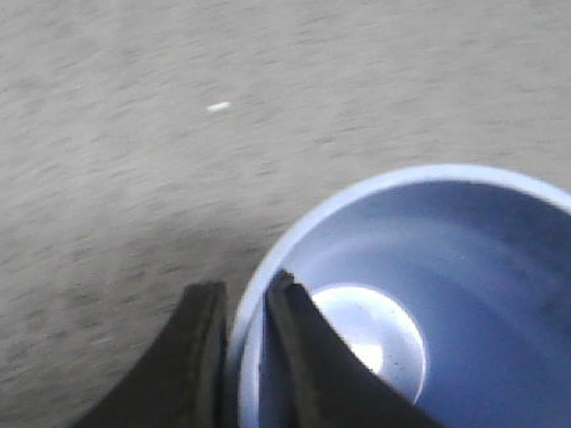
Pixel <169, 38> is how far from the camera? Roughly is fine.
28 centimeters.
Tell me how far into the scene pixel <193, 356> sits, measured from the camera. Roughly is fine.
9 centimeters.
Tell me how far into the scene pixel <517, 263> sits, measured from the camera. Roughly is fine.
15 centimeters.
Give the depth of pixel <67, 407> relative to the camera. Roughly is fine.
22 centimeters.
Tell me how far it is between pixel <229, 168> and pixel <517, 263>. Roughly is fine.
14 centimeters.
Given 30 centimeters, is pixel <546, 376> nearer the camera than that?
Yes.
